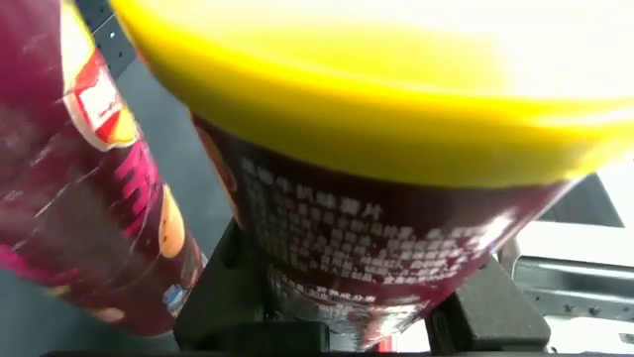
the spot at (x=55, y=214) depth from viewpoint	4.0 in
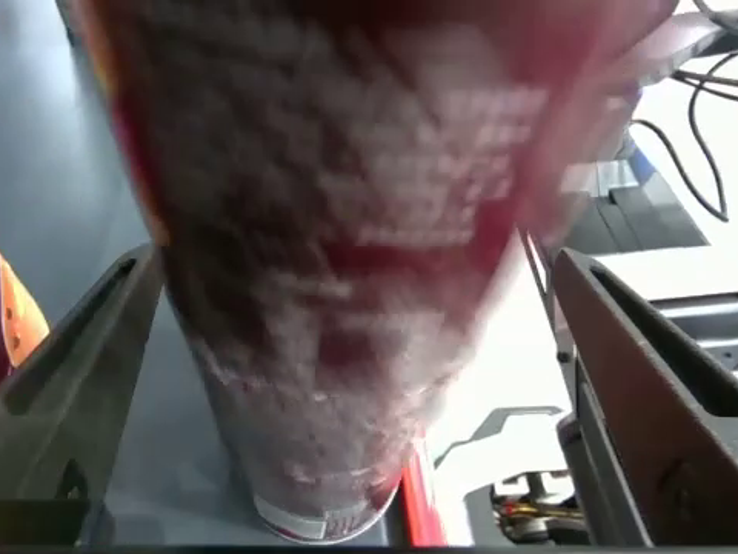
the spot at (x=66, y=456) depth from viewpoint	2.8 in
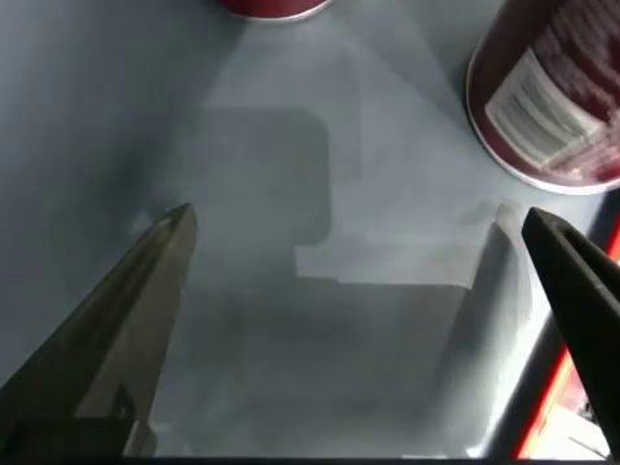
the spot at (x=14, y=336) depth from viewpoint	6.1 in
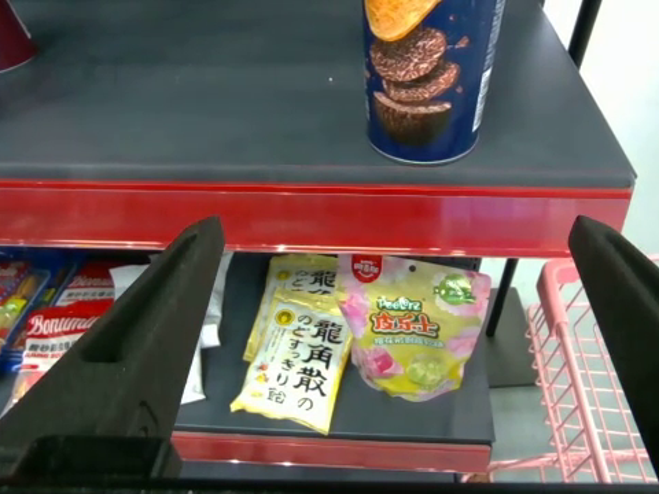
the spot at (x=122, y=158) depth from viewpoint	10.8 in
